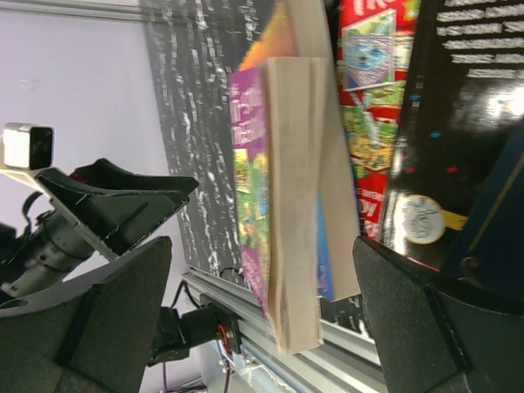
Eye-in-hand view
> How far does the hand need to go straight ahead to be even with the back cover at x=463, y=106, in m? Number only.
0.027
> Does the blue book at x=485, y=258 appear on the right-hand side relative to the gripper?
Yes
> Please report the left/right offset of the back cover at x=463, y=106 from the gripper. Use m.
right by 0.080
